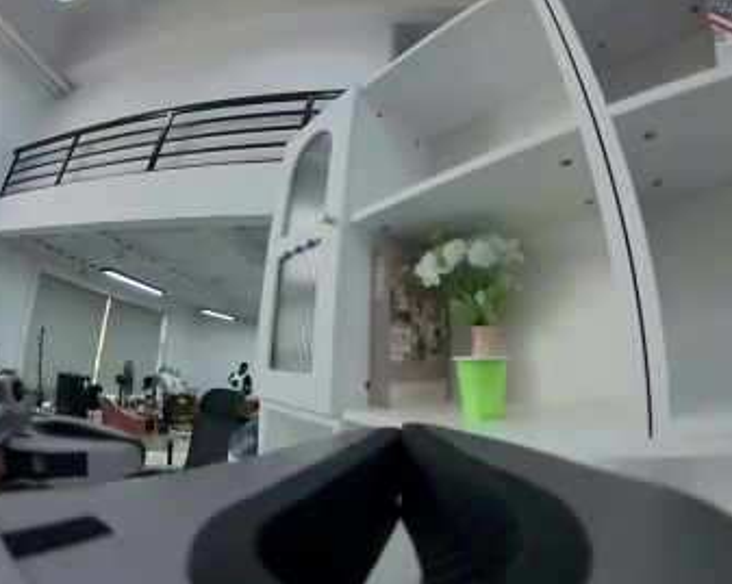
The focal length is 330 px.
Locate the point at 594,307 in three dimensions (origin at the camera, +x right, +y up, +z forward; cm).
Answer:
(34.8, -3.0, 43.6)

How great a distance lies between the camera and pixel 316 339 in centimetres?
54.8

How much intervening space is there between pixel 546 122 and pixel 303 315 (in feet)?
1.99

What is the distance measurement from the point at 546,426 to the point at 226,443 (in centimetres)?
197.6

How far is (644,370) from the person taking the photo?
0.21 meters

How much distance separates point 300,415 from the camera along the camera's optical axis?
0.58 meters

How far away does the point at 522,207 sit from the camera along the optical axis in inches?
17.86

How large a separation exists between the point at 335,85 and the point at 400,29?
113.0cm

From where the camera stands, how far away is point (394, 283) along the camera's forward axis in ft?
1.84

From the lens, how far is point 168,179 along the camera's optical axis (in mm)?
2573

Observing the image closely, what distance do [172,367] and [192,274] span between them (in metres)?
3.16

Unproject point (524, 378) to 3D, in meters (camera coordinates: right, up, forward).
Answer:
(0.264, -0.152, 0.512)

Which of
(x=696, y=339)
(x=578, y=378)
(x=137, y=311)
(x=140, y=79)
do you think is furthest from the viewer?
(x=137, y=311)

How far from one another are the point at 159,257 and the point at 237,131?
2200 mm

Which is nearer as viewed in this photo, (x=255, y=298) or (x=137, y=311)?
(x=255, y=298)

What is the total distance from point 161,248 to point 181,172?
148.6 centimetres

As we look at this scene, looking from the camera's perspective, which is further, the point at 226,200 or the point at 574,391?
the point at 226,200

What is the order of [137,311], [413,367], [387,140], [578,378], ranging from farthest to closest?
[137,311] > [387,140] > [413,367] > [578,378]

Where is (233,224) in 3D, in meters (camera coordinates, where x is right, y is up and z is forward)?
(-1.048, 0.512, 2.481)

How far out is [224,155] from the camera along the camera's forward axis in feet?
9.05

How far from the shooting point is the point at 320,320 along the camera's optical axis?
546 millimetres

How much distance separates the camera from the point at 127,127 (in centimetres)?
314.1

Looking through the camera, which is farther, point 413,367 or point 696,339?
point 413,367
